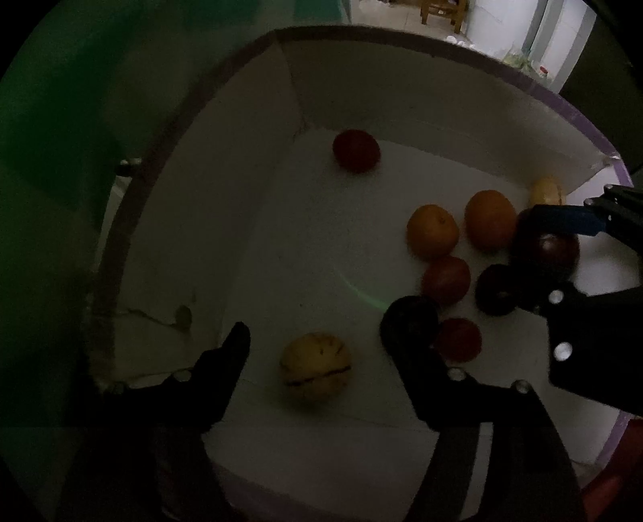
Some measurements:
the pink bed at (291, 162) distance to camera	No pink bed in view.
